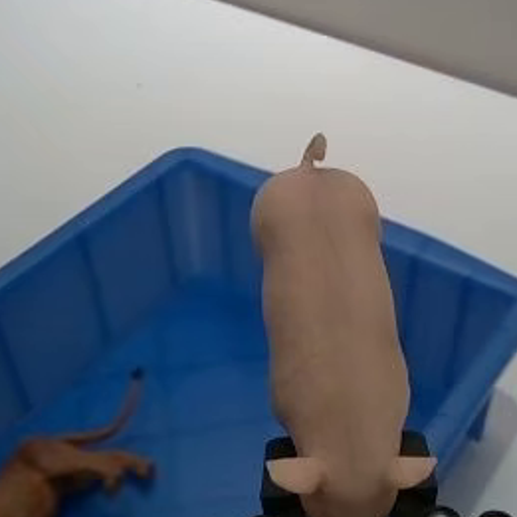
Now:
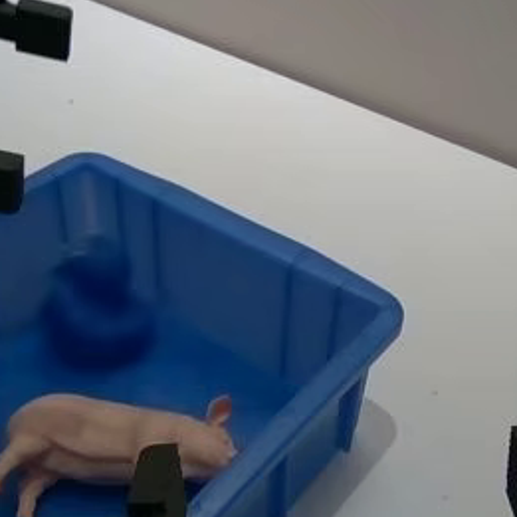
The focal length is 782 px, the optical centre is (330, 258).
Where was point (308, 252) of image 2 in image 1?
[429, 242]
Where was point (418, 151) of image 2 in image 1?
[500, 114]
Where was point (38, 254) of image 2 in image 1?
[145, 257]
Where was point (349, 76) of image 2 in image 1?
[419, 38]
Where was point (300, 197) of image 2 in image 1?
[387, 172]
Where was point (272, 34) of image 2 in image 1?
[335, 0]
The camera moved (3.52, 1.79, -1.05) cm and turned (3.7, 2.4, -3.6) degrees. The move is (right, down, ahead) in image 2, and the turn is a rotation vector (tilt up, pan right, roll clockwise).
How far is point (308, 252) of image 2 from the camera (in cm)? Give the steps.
Same point in image 1: (429, 242)
Lens distortion: small
With the camera's turn undone = (429, 242) rotated by (-3.7, -2.4, 3.6) degrees = (395, 298)
Parallax in x = 395 − 308 = 87 px
Pixels from centre = 395 − 330 = 65 px
Depth = (focal length × move right − pixels from centre × move ahead) ÷ parallax = (782 × 3.52 − 65 × (-1.05)) ÷ 87 = (2752.64 − (-68.25)) ÷ 87 = 2820.89 ÷ 87 = 32.4 cm
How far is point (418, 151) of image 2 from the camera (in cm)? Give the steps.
Same point in image 1: (500, 114)
Lens distortion: small
With the camera's turn undone = (500, 114) rotated by (-3.7, -2.4, 3.6) degrees = (472, 176)
Parallax in x = 472 − 418 = 54 px
Pixels from centre = 472 − 330 = 142 px
Depth = (focal length × move right − pixels from centre × move ahead) ÷ parallax = (782 × 3.52 − 142 × (-1.05)) ÷ 54 = (2752.64 − (-149.1)) ÷ 54 = 2901.74 ÷ 54 = 53.7 cm
